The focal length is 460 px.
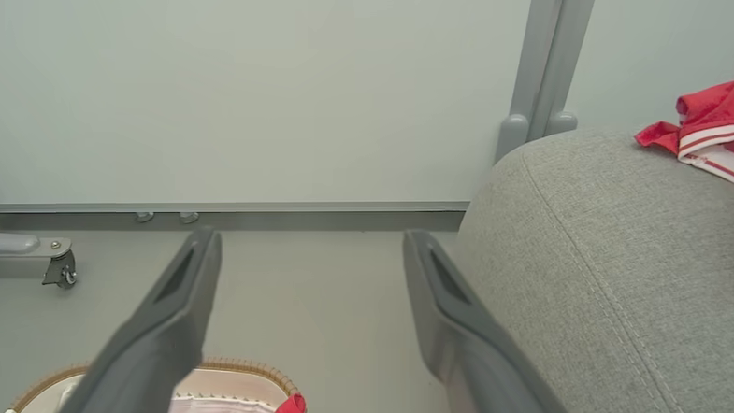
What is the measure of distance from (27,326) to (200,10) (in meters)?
0.57

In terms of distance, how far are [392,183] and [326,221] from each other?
173 millimetres

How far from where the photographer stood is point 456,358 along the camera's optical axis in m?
0.08

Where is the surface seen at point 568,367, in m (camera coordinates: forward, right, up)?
(0.290, 0.123, -0.099)

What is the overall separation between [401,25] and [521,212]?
37.0 cm

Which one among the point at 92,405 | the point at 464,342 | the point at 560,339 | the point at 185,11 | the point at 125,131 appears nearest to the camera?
the point at 92,405

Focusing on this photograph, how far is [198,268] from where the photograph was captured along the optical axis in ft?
0.30

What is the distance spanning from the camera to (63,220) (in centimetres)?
87.0

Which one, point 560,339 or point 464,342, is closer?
point 464,342

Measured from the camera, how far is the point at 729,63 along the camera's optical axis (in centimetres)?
69.9

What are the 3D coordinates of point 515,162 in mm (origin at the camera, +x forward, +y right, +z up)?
(456, 138, 41)

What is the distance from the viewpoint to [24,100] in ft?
2.25

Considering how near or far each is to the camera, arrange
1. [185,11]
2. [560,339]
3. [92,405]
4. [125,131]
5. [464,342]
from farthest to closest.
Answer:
[125,131] > [185,11] > [560,339] > [464,342] > [92,405]

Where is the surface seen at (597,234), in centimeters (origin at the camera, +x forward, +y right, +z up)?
(33.6, 15.7, -2.0)

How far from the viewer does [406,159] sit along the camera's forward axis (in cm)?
76.8

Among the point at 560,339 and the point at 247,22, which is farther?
the point at 247,22

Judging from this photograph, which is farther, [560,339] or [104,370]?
[560,339]

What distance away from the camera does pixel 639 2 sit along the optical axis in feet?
2.14

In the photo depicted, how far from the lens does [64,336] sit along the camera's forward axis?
0.65 meters

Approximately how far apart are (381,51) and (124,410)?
0.67m

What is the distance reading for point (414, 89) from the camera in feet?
2.31

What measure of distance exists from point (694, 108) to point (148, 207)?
0.79 metres

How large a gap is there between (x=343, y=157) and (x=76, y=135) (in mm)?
461
